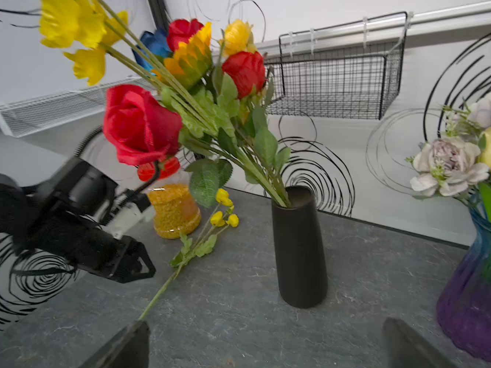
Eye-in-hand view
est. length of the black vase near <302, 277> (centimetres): 21.4
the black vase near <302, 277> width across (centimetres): 8.1
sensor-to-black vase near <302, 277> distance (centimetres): 42.2
